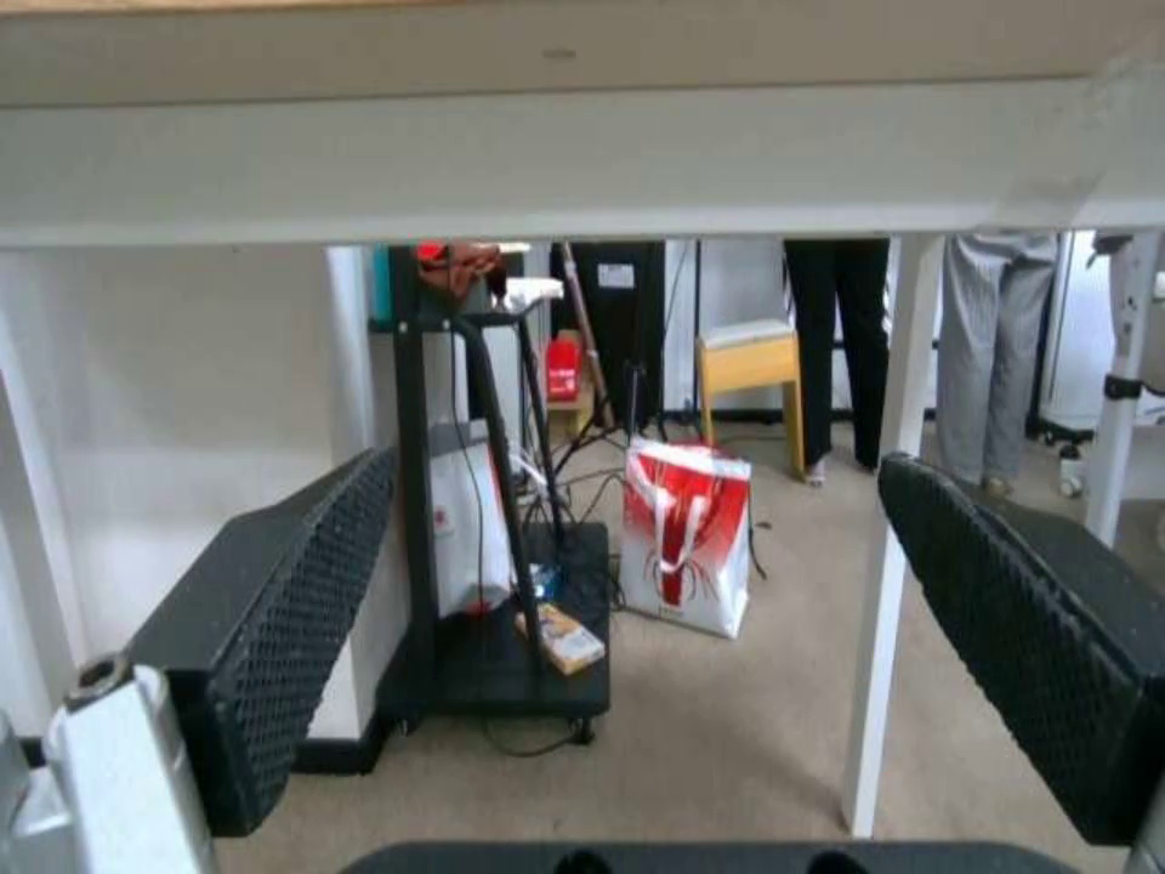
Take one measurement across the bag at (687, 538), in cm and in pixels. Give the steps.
True span: about 28.3 cm
Edge pixels: (623, 535), (747, 541)
Span in pixels = sqrt((747 - 623)^2 + (541 - 535)^2) = 124 px
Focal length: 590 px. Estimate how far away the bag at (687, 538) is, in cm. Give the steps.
Depth = focal length * true span / span in pixels = 590 * 28.3 / 124 = 134.7 cm
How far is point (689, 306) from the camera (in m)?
2.823
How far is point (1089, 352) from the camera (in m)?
2.493
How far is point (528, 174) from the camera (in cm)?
26.0
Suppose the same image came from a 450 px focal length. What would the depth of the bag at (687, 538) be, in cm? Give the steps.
Depth = focal length * true span / span in pixels = 450 * 28.3 / 124 = 102.7 cm
